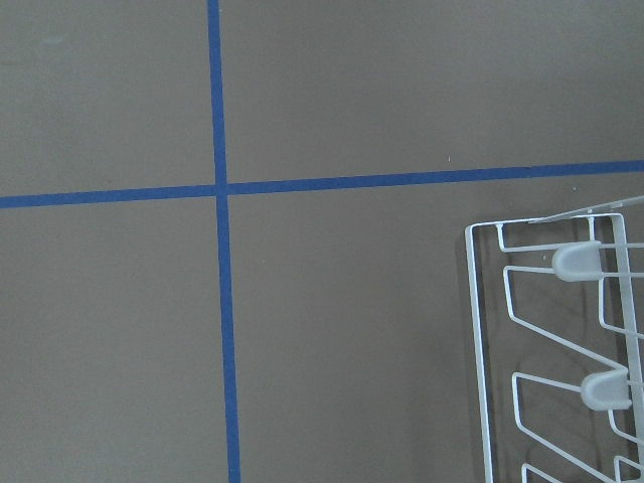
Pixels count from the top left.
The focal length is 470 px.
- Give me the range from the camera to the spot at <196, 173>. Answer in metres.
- Approximately 0.410 m.
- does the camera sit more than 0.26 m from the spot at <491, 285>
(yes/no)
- yes
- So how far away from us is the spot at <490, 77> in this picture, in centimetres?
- It's roughly 41.3 cm from the lens.
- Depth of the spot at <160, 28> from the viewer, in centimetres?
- I'd say 41.7 cm.
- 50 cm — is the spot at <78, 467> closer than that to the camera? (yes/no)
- yes
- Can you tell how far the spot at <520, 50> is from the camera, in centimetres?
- That's 41.4 cm.
